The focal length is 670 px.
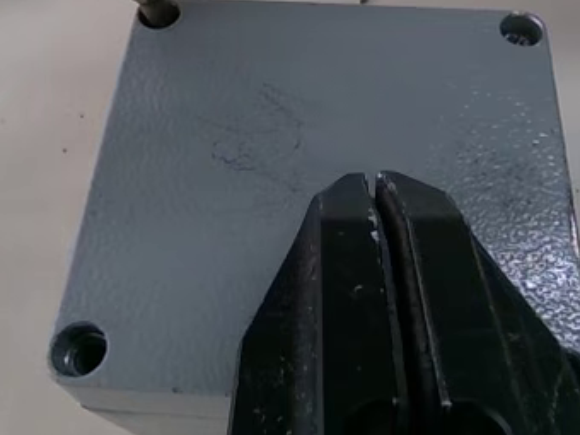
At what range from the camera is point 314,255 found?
3.29 inches

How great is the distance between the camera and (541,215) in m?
0.103

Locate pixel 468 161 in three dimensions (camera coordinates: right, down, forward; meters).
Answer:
(0.028, -0.009, 0.106)

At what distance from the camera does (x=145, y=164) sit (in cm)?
10.7

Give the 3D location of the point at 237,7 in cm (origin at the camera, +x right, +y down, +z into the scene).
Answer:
(-1.0, -3.9, 12.3)

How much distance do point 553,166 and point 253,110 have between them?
50 millimetres

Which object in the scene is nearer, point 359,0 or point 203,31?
point 203,31

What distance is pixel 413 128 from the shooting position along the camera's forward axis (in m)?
0.109

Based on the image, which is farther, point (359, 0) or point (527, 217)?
point (359, 0)

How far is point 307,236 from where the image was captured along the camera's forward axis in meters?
0.091

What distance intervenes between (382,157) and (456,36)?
1.15 inches

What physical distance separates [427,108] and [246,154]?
3.1 cm

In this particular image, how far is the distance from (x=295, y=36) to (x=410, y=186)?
0.037m

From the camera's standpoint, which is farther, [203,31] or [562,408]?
[203,31]

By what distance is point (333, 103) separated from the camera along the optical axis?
0.112 meters

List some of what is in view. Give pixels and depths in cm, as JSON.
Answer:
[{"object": "lid", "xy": [324, 178], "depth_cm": 10.6}]

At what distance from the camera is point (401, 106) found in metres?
0.111

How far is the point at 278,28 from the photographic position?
0.118 meters
